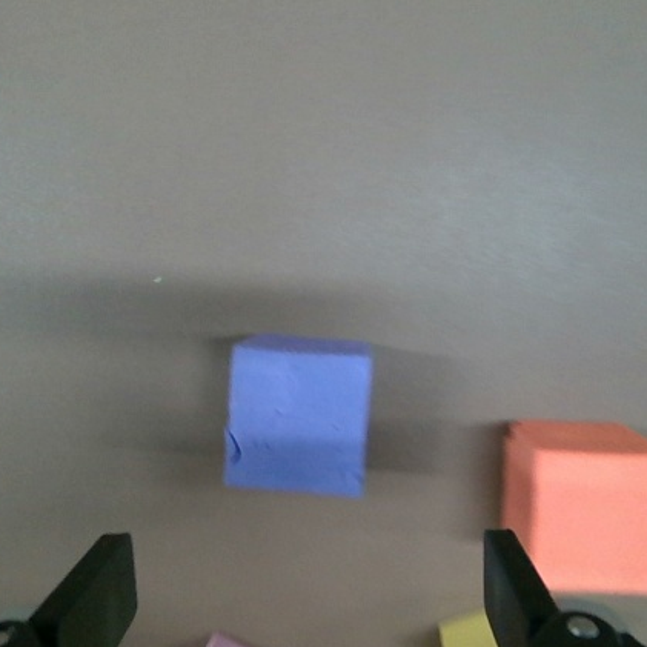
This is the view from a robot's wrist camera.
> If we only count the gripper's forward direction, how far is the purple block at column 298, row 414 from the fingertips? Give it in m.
0.088 meters ahead.
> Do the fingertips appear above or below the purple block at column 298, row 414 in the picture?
The fingertips appear below the purple block at column 298, row 414 in the picture.
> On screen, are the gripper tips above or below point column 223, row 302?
In the picture, the gripper tips are below point column 223, row 302.
